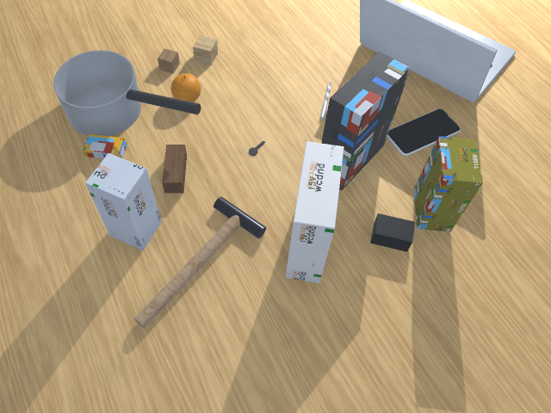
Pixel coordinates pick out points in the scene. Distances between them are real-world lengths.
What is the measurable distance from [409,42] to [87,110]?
0.705m

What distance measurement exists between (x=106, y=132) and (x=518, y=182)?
862mm

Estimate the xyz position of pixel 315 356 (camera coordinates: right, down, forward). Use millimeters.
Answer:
(67, 252, 883)

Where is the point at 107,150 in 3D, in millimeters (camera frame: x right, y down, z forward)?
(-351, -118, 1069)

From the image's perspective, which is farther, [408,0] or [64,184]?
[408,0]

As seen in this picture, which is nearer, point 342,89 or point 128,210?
point 128,210

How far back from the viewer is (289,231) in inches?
39.75

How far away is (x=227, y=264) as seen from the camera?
96.6cm

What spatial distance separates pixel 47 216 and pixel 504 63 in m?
1.077

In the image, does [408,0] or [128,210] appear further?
[408,0]

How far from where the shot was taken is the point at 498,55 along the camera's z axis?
127.6 centimetres

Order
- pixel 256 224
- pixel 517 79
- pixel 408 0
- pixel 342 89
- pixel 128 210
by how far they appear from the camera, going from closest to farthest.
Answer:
pixel 128 210 → pixel 342 89 → pixel 256 224 → pixel 517 79 → pixel 408 0

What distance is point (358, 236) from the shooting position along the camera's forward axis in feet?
3.315

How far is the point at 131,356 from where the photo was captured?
86.7cm

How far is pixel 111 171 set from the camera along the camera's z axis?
0.848 meters

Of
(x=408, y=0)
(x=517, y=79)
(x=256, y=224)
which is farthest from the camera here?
(x=408, y=0)

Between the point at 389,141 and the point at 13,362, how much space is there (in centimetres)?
84.3

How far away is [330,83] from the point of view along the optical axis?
121.2 centimetres

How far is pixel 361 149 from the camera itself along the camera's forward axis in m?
0.997

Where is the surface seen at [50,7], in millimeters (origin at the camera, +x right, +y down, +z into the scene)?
(-590, -524, 1336)

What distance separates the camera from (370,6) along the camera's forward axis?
45.00 inches

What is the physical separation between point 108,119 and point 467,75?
76.4cm

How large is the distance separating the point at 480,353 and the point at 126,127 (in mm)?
820
